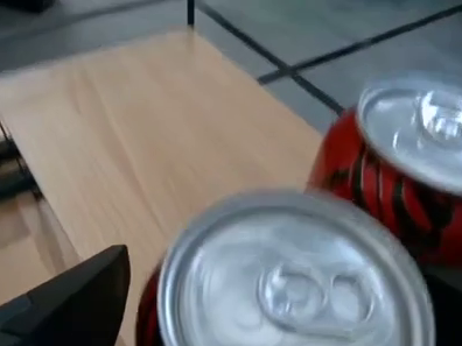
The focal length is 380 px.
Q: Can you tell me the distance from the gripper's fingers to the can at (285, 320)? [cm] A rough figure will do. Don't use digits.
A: three centimetres
